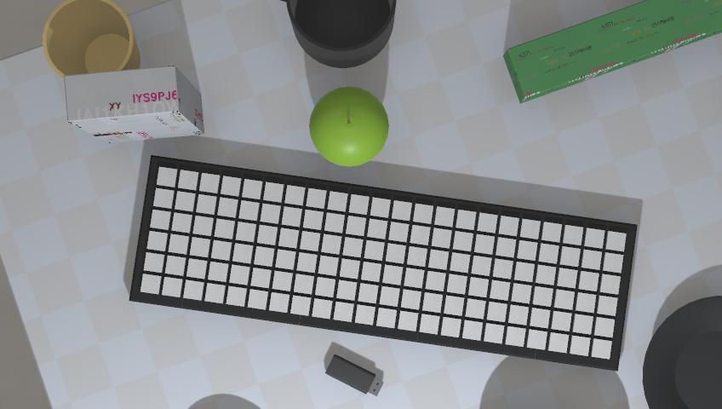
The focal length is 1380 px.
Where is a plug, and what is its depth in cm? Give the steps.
Pixel: (353, 376)
Edge pixels: (329, 363), (379, 389)
Size in the image = √((379 - 329)² + (389 - 363)²) = 56 px
Physical size ≈ 5.0 cm
Depth = focal length × physical size / size in the image = 1380 × 5.0 / 56 = 123.2 cm
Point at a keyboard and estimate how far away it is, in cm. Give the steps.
Pixel: (383, 262)
Edge pixels: (140, 228), (627, 297)
Size in the image = √((627 - 140)² + (297 - 228)²) = 492 px
Physical size ≈ 43.3 cm
Depth = focal length × physical size / size in the image = 1380 × 43.3 / 492 = 121.5 cm
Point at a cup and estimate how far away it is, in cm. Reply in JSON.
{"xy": [89, 38], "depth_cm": 122.7}
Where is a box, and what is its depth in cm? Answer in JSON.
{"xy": [134, 104], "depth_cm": 106.3}
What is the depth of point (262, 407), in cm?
122.3
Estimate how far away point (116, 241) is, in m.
1.230
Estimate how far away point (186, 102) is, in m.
1.115
